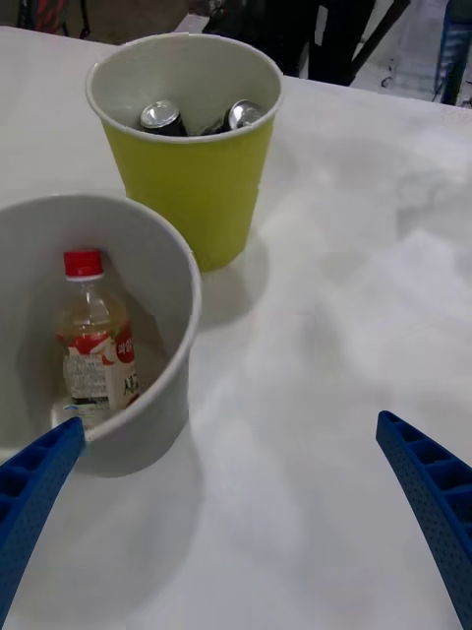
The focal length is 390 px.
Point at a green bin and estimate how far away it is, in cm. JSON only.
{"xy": [196, 166], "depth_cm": 38.0}
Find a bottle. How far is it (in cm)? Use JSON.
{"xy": [93, 335], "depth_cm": 33.2}
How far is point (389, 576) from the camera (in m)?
0.373
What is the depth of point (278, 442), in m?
0.436
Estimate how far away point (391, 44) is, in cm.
229.9
